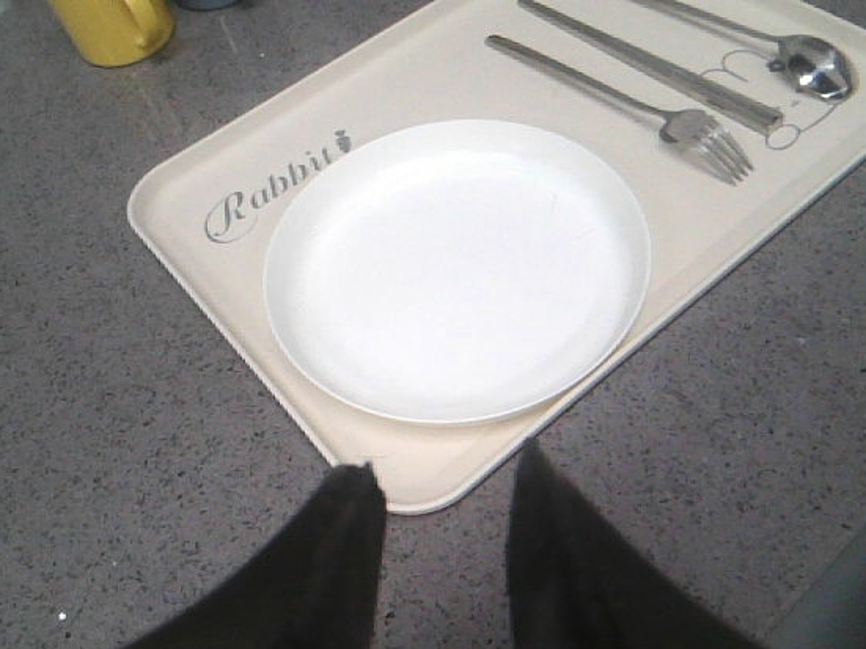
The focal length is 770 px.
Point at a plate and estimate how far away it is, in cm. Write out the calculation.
Location: (458, 271)
Edge pixels: (266, 272), (648, 272)
Apparent size = 648 - 266 = 382 px
Physical size ≈ 18.1 cm
Depth = focal length · physical size / apparent size = 770 · 18.1 / 382 = 36.5 cm
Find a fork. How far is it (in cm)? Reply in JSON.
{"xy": [692, 129], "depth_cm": 41.6}
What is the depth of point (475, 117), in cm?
44.8
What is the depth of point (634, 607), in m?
0.078
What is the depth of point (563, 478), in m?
0.112
